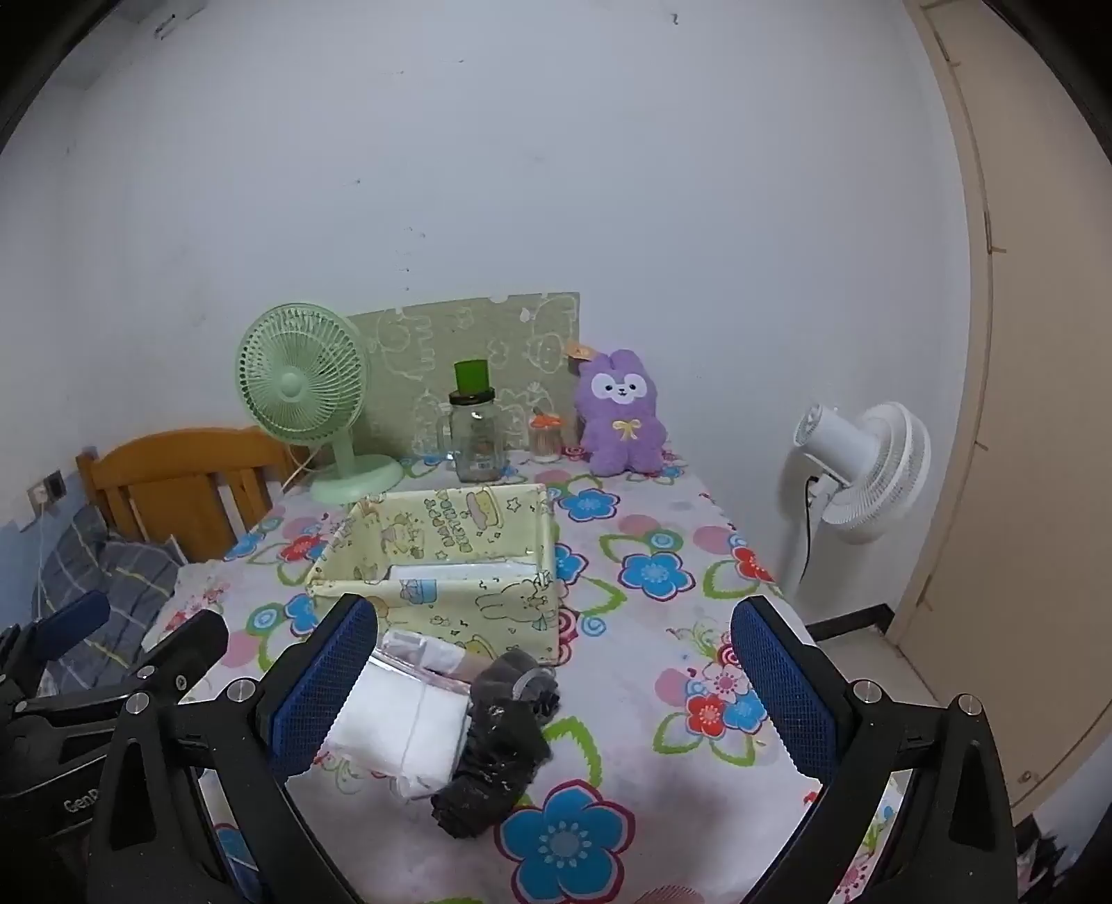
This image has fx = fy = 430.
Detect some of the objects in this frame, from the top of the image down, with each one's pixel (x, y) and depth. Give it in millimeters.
- green patterned board: [413, 350]; 726 mm
- green electric fan: [302, 374]; 500 mm
- purple plush toy: [615, 399]; 665 mm
- small orange-lidded jar: [545, 429]; 703 mm
- glass jar: [470, 434]; 647 mm
- white electric fan: [875, 466]; 616 mm
- yellow storage box: [472, 569]; 444 mm
- white tissue pack: [406, 727]; 229 mm

